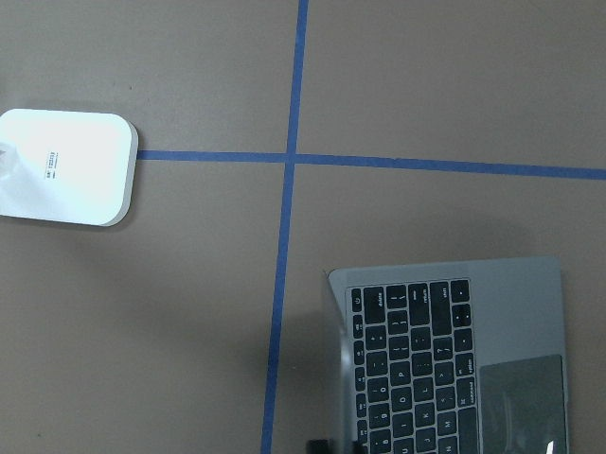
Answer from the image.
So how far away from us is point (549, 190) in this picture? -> About 40.6 centimeters.
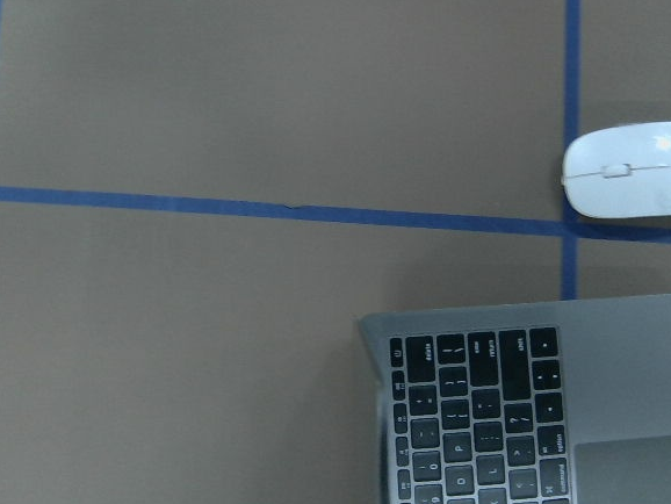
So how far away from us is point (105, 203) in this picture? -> About 35.9 centimeters.
